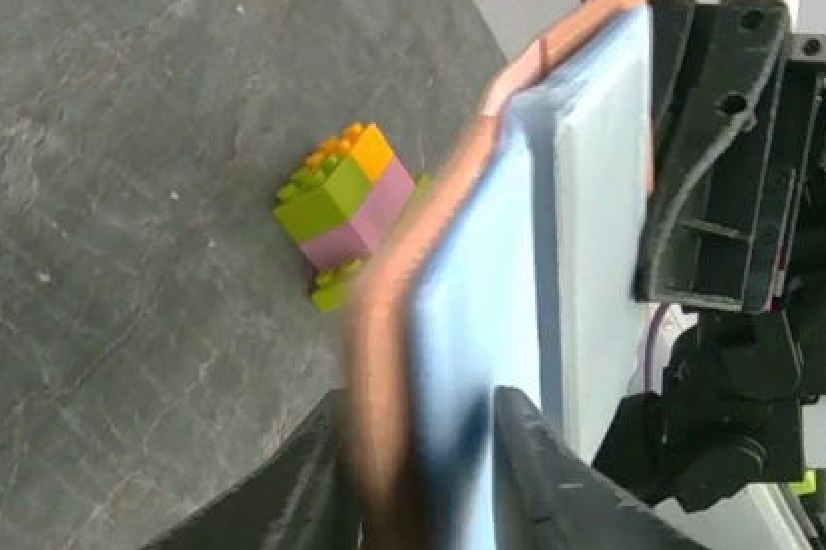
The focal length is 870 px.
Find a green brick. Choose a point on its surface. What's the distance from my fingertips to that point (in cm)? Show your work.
Where the fingertips would meet: pixel (424, 408), depth ~ 14.9 cm
Green brick: pixel (324, 191), depth ~ 37.2 cm
Forward = object depth - fingertip depth = 37.2 - 14.9 = 22.3 cm
Right of the fingertips ~ -4.6 cm
Down from the fingertips ~ -6.5 cm
Straight-line distance = sqrt(forward**2 + right**2 + down**2) = sqrt(22.3**2 + (-4.6)**2 + (-6.5)**2) = 23.7 cm
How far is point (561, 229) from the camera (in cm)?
16.6
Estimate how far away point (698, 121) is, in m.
0.262
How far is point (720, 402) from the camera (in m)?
0.434
